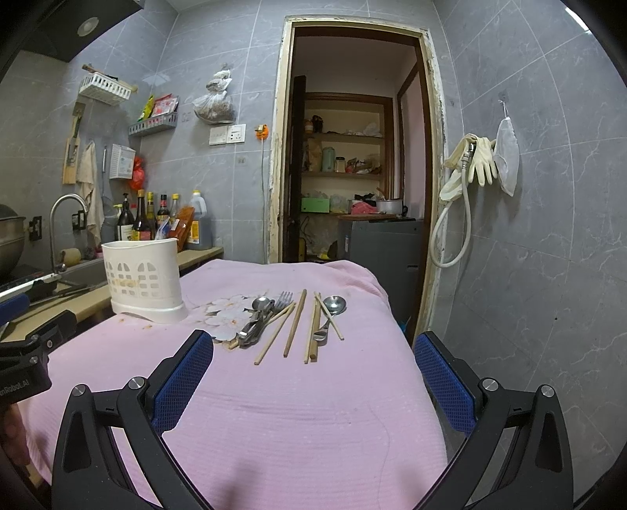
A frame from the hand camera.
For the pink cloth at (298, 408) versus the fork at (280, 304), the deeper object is the fork.
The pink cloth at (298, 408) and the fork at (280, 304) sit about 25.5 cm from each other.
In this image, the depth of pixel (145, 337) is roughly 27.4 cm.
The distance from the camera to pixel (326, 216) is 225.3 cm.
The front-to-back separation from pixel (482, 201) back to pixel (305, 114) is 130.2 cm.
